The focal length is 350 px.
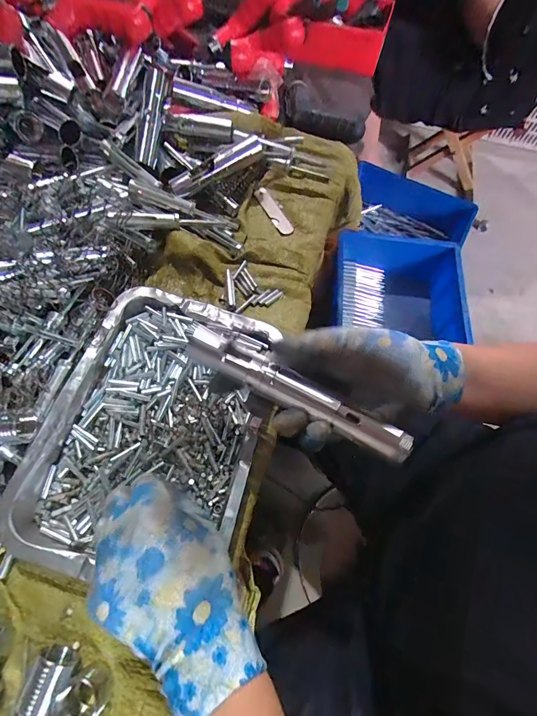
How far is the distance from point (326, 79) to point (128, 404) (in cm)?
63.0

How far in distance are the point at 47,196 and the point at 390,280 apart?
80.6cm

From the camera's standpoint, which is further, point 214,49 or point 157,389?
point 214,49

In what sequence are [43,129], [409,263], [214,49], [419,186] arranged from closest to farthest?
[43,129], [214,49], [409,263], [419,186]

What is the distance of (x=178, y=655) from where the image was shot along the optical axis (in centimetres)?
19.9

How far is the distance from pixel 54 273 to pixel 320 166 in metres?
0.367

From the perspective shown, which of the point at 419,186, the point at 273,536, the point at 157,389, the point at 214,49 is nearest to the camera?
the point at 157,389

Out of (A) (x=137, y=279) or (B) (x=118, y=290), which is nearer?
(B) (x=118, y=290)

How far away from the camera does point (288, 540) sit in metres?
0.827

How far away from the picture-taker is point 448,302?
3.120 ft

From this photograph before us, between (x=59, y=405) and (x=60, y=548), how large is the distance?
0.116 metres

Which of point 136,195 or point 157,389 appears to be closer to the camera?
point 157,389

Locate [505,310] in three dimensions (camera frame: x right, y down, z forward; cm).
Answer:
(79.8, -15.9, 119.3)

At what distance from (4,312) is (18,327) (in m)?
0.021

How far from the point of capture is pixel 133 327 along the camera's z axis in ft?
1.196

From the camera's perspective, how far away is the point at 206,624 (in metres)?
0.204

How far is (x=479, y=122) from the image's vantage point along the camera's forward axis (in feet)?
3.714

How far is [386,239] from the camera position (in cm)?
88.3

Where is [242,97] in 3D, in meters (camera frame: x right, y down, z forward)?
(-0.038, -0.380, 0.518)

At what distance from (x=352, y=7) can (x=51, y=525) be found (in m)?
0.860

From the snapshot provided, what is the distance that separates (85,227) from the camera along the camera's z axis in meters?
0.379

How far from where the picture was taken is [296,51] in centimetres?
57.9

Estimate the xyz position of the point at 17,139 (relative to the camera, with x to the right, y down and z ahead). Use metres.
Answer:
(-0.275, -0.240, 0.389)
